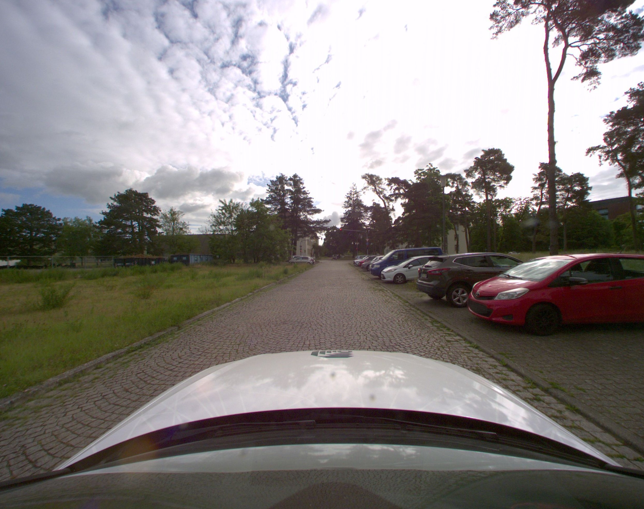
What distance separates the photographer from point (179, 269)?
27035 millimetres

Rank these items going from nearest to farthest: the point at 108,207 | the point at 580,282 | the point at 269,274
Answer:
1. the point at 580,282
2. the point at 269,274
3. the point at 108,207

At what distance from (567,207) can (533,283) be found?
66.1 metres

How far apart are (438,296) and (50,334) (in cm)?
1028

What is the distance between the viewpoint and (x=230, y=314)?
280 inches

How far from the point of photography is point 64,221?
66.6 meters

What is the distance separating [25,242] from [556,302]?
315ft

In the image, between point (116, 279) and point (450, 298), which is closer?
point (450, 298)

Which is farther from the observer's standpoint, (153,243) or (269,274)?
(153,243)

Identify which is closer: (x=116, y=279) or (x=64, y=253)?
(x=116, y=279)

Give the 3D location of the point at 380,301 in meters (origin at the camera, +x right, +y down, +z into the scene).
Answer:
(1.99, 1.56, 8.47)

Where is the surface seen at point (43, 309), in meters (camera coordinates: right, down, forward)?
(-8.74, 1.72, 8.15)

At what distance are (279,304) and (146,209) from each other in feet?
244

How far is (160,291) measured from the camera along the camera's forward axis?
11.5 m

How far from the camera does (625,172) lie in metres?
33.7

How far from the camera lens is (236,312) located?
7.31 meters

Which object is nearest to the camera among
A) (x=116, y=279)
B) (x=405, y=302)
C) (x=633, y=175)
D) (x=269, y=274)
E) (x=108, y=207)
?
(x=405, y=302)

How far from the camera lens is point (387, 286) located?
41.5 feet

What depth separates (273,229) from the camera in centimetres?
3843

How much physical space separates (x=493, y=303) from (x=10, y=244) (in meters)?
100

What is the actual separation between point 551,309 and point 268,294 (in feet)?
29.6

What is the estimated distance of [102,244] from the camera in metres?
59.6

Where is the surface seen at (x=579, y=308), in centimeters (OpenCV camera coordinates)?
(484, 100, 461)
